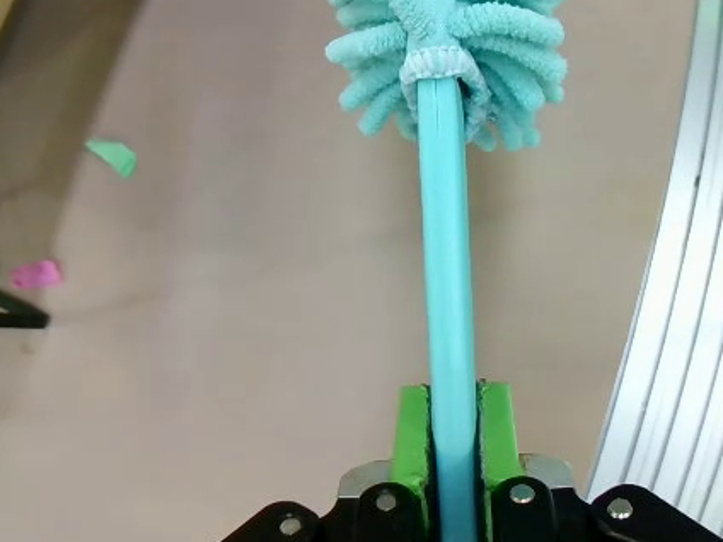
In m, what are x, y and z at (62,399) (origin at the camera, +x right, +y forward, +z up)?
(-0.222, 0.415, -0.096)

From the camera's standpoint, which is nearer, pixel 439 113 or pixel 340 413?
pixel 439 113

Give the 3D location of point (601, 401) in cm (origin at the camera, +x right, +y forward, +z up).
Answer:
(15.4, 37.5, -8.6)

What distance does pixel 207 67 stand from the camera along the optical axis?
16.67 inches

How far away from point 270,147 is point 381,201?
85 millimetres

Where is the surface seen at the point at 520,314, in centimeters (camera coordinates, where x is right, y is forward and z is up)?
(10.1, 38.5, -2.8)

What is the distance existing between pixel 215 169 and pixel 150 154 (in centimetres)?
5.3

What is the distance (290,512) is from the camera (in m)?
0.103

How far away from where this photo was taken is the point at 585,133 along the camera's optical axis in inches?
15.35

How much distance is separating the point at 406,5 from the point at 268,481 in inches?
13.36

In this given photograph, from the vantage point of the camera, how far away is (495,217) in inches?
15.43

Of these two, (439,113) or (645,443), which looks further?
(645,443)

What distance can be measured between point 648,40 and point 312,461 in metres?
0.375

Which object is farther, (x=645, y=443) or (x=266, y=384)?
(x=645, y=443)

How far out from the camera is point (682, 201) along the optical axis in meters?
0.517

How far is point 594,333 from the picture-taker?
379 millimetres

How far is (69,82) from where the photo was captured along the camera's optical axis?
0.437m

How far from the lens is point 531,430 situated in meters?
0.378

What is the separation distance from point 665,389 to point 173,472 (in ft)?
1.368

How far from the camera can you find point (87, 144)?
0.429m

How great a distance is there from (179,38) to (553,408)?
372 millimetres

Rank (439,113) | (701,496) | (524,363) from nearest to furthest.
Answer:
(439,113), (524,363), (701,496)

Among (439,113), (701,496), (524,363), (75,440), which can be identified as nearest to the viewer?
(439,113)
